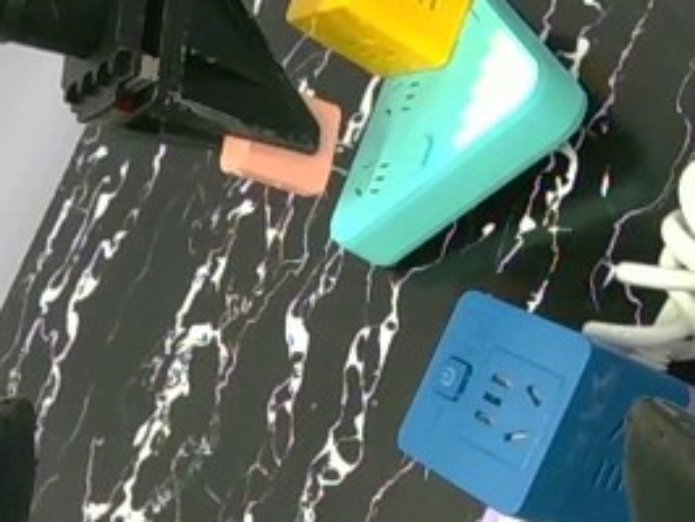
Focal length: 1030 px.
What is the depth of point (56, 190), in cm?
77.2
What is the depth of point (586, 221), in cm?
43.5
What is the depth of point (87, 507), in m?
0.611
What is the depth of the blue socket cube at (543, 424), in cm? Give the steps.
Real span ≈ 5.7 cm
Opposite edges: (503, 512), (584, 335)
Span in the image = sqrt((584 - 503)^2 + (512 - 335)^2) = 195 px
Depth = focal length * real span / span in the image = 1030 * 5.7 / 195 = 30.1 cm
